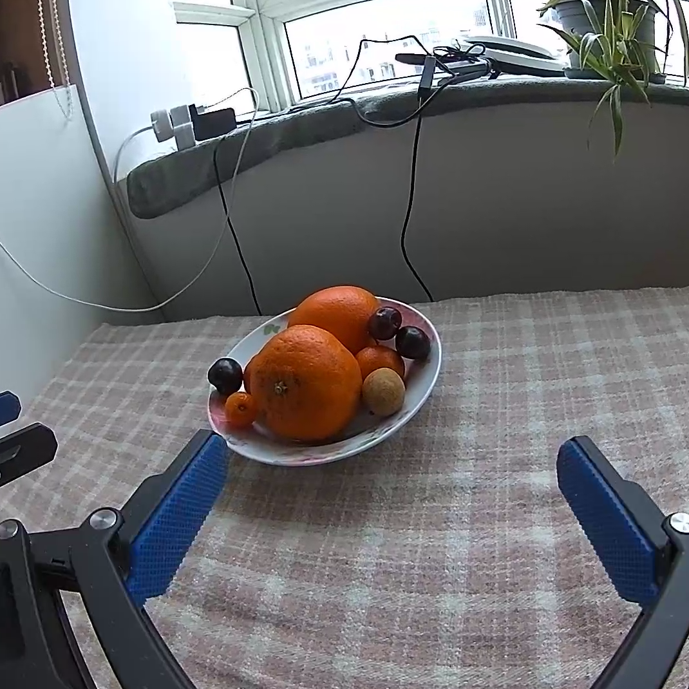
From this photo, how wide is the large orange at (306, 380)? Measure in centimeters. 7.0 cm.
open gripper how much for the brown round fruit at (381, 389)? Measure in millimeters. 26 mm.
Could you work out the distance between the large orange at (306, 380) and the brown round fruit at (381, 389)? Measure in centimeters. 4.5 cm.
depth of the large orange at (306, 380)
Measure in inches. 8.9 in.
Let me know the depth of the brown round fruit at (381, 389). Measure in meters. 0.238 m.
